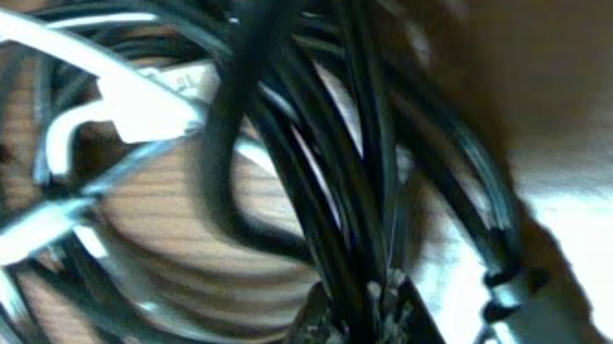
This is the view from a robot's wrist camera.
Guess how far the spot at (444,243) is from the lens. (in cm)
It's about 11.9cm away.
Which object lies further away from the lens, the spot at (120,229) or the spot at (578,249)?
The spot at (120,229) is the farther one.
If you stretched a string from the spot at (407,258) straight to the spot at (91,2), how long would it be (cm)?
~8.3cm
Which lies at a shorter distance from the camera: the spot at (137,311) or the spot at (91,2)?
Looks like the spot at (91,2).
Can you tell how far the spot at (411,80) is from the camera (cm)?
It's roughly 10.7cm from the lens.
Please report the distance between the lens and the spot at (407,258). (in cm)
12.4cm, roughly.
